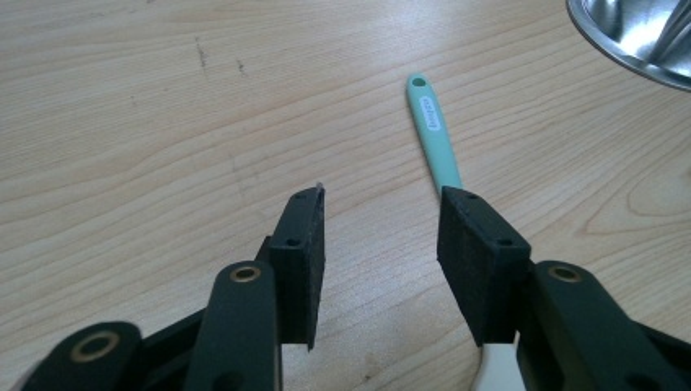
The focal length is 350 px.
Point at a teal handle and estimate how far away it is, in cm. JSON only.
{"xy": [431, 124], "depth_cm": 18.0}
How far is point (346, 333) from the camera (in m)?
0.14
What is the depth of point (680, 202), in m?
0.17
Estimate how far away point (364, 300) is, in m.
0.14
